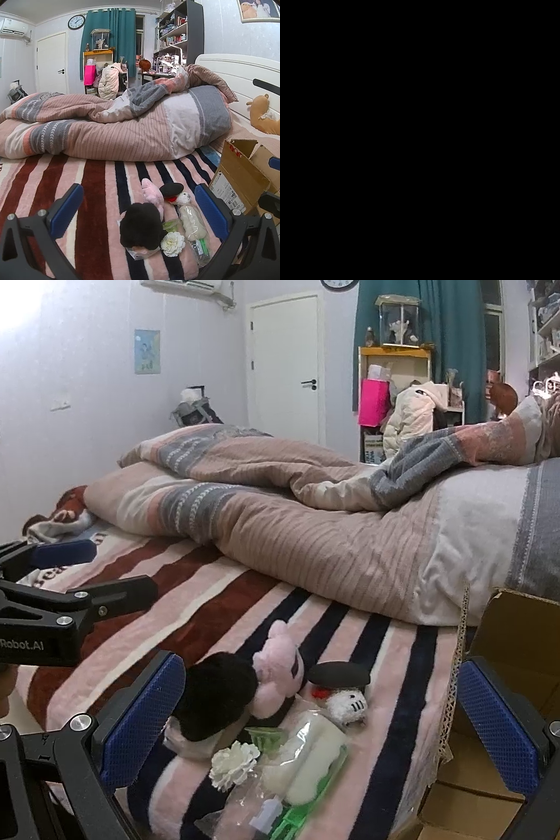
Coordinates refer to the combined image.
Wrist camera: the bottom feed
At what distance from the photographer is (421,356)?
2.140 m

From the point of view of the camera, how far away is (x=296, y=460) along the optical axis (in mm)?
780

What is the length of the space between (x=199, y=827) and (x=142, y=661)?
23.6 centimetres

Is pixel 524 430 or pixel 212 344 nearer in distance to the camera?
pixel 524 430

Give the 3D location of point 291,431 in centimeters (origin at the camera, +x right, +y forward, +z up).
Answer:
(10.3, 327.6, 135.9)

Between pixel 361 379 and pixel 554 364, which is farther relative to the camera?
pixel 361 379

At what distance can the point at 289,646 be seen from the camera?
33.5 cm

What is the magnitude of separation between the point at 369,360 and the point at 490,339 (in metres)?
1.179

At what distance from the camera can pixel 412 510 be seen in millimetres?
494

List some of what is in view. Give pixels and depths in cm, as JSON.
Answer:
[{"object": "white fabric flower", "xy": [234, 764], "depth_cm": 24.4}, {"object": "open cardboard box", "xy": [550, 705], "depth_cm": 19.1}, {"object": "pink plush", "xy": [279, 667], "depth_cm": 31.4}, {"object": "black hat", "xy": [339, 675], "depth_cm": 32.6}, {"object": "bagged white plush", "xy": [302, 767], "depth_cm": 22.9}, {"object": "rolled striped duvet", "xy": [397, 541], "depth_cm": 45.7}]

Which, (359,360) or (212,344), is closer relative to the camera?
(359,360)

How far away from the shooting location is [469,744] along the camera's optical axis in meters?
0.248

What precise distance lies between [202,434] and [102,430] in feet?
5.717

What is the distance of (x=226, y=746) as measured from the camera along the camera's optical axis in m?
0.289

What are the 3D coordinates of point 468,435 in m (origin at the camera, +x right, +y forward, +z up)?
(0.314, 0.455, 0.215)

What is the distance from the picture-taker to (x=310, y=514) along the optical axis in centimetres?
56.0

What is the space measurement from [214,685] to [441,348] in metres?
3.016

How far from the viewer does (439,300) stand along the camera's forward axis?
188.1cm
